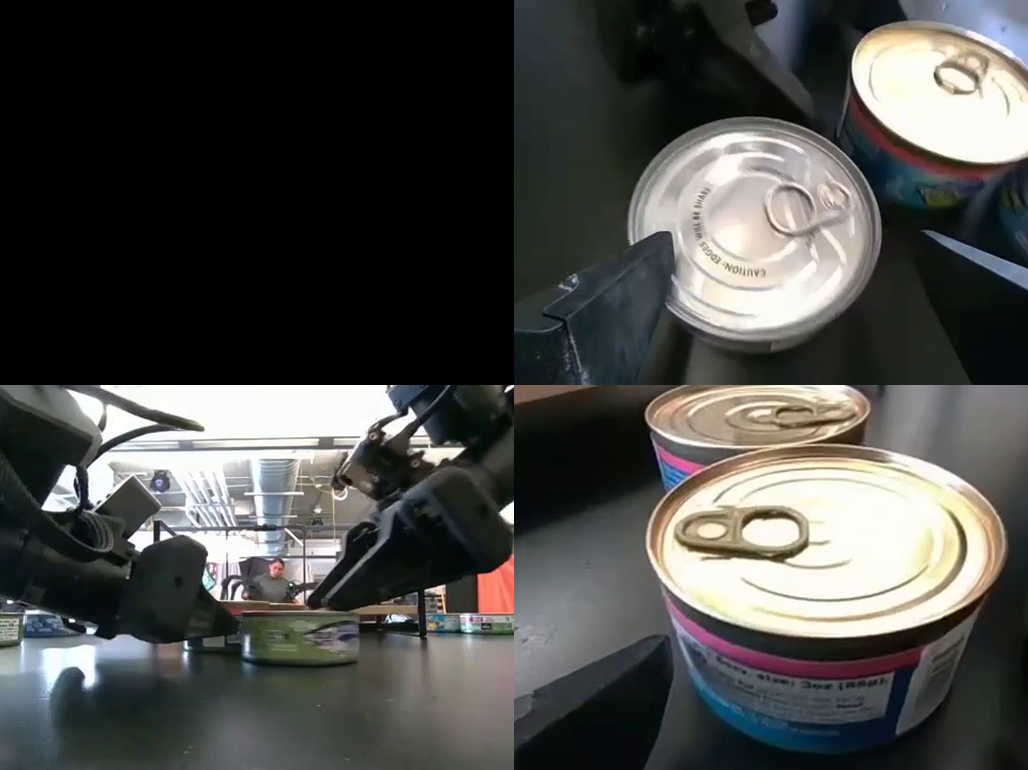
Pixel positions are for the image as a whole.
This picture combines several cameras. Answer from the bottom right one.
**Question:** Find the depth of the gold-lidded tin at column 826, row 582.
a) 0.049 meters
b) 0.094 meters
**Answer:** b)

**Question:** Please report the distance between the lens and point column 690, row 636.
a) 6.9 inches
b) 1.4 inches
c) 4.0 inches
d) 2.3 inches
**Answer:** c)

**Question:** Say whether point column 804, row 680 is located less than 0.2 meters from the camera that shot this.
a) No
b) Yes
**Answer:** b)

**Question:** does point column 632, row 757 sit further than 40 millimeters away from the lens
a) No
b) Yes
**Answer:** b)

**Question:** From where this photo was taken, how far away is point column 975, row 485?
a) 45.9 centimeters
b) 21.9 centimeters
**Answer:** b)

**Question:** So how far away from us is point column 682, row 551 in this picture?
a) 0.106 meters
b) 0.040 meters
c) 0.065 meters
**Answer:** a)

